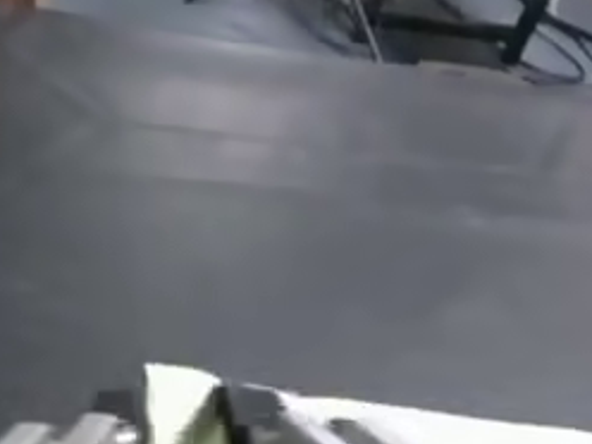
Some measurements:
Q1. What's the depth to the spot at pixel (457, 20)? [millimetres]
A1. 2739

Q2. Camera distance of the spot at pixel (156, 170)? [millimetres]
A2. 308

Q3. For this image, determine the depth of the spot at pixel (349, 225). [millimetres]
A3. 318

Q4. What depth does the camera see the spot at pixel (68, 34) at? [millimetres]
A4. 365

